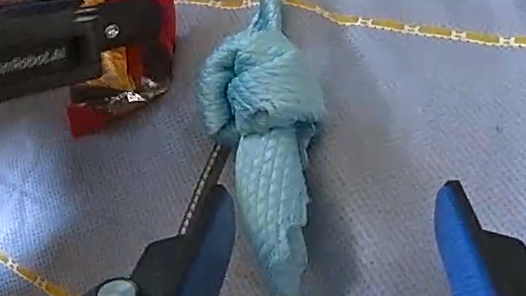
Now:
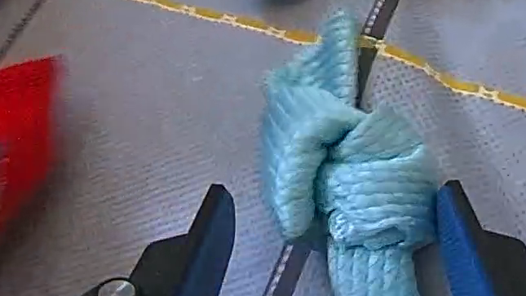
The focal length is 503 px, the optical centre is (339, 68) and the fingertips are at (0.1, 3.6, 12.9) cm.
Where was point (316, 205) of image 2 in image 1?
[228, 109]
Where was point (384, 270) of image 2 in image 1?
[267, 147]
